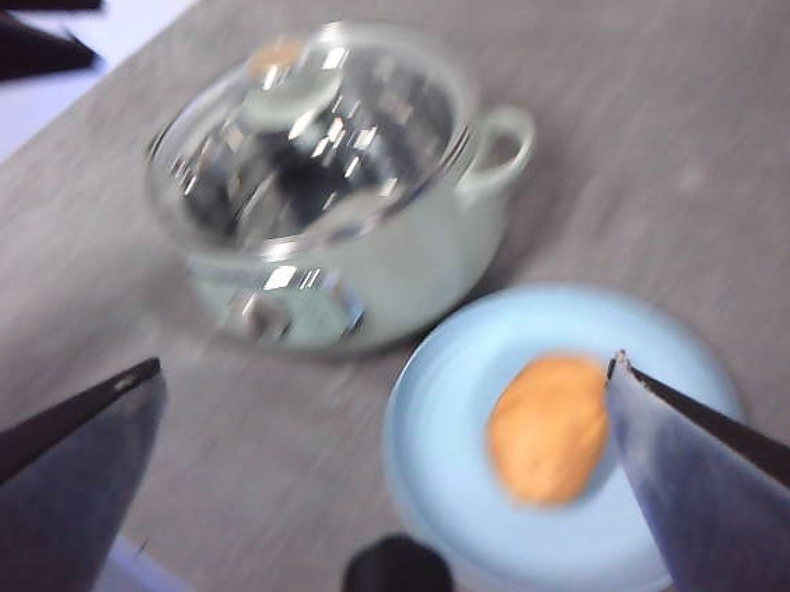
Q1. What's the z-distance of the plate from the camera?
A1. 38.4 centimetres

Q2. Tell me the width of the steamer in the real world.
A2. 22.6 centimetres

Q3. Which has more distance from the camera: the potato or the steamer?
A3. the steamer

